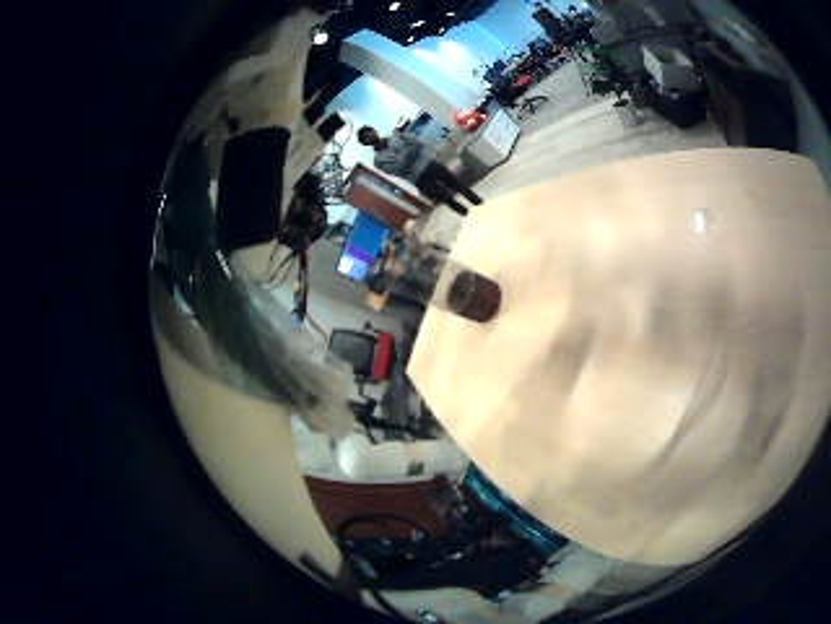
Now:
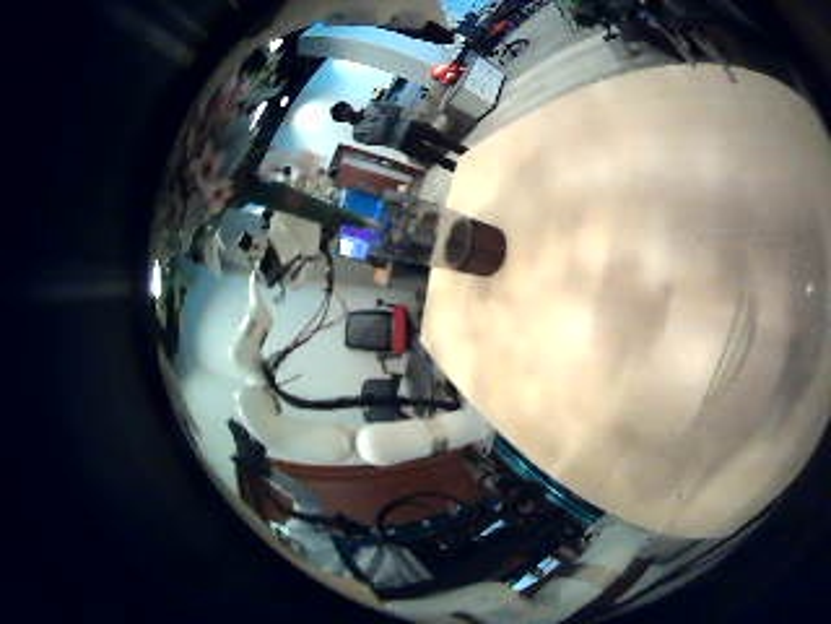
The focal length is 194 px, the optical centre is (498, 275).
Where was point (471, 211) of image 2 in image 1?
[475, 265]
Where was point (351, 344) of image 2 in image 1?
[330, 362]
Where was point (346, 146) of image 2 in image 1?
[364, 167]
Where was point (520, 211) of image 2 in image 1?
[519, 271]
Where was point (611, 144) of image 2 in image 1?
[602, 225]
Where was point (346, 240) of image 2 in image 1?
[348, 258]
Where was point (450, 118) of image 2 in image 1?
[465, 162]
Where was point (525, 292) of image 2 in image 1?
[515, 342]
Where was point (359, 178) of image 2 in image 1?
[371, 201]
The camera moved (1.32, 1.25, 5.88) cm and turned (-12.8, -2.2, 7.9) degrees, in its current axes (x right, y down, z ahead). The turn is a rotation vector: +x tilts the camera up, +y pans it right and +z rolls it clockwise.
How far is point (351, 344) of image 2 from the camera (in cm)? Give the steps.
In image 1: (330, 362)
Lens distortion: too large to triangulate
Depth ≈ 171.0 cm
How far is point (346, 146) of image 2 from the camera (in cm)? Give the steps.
In image 1: (364, 167)
Lens distortion: too large to triangulate
Depth ≈ 283.4 cm
